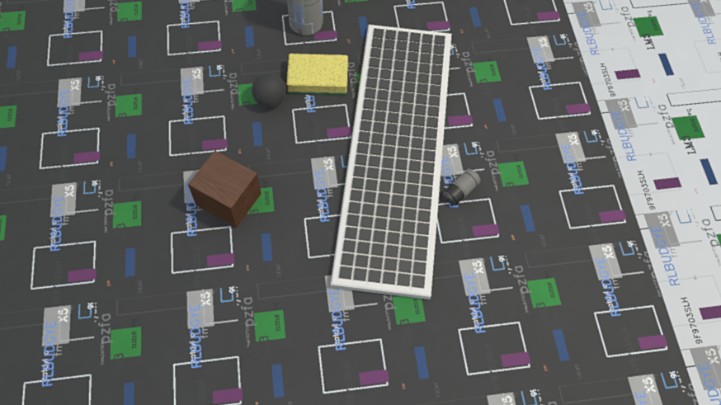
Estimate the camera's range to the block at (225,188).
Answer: approx. 94.8 cm
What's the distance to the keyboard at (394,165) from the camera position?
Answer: approx. 102.5 cm
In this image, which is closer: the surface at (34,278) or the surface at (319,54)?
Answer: the surface at (34,278)
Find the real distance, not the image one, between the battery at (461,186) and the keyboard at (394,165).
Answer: approx. 9.9 cm
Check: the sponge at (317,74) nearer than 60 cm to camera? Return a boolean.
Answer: false
